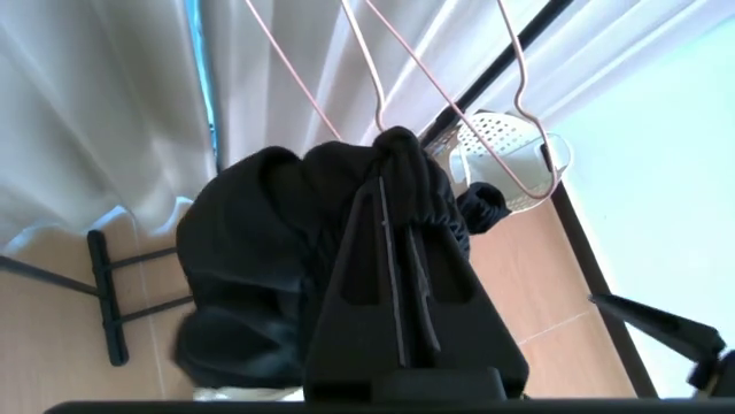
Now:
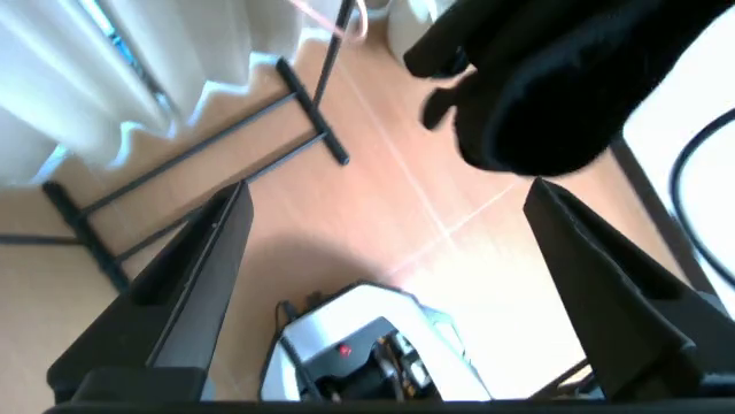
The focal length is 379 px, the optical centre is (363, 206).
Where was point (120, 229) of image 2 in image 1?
[136, 290]
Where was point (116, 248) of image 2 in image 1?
[125, 308]
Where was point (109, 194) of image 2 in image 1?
[141, 256]
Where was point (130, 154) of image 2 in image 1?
[173, 225]
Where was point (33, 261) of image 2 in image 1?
[47, 299]
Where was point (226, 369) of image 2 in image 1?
out of view
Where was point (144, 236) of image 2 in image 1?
[155, 303]
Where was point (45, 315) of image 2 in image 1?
[30, 357]
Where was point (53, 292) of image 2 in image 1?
[49, 335]
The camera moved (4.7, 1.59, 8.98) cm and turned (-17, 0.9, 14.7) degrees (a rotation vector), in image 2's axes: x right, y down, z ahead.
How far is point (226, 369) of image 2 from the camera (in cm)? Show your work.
Same point in image 1: out of view, so can't triangulate
Depth by eye: about 112.0 cm
